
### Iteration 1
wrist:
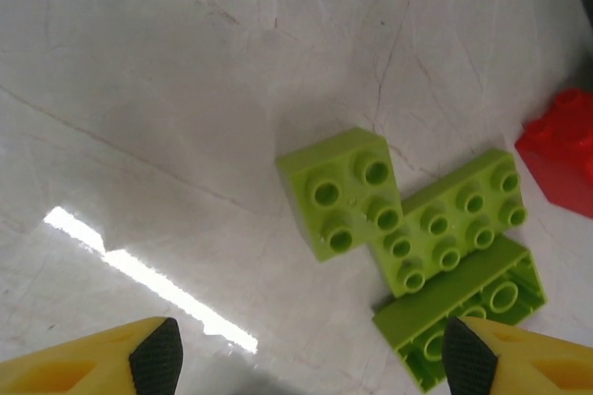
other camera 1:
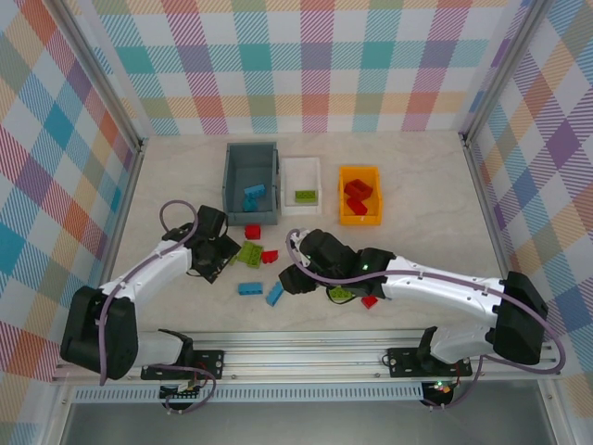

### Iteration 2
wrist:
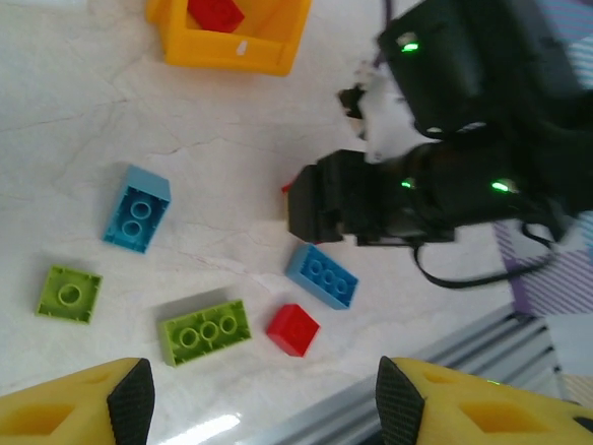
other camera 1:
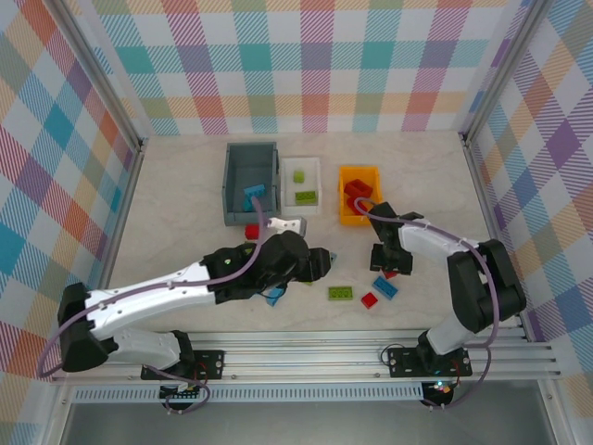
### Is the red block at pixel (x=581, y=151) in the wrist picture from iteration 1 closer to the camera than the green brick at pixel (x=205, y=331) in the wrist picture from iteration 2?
yes

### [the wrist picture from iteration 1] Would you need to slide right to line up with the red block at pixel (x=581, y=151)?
yes

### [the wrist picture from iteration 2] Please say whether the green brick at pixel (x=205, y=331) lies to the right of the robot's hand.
no

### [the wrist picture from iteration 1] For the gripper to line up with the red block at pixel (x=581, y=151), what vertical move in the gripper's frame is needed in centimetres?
2.7 cm up

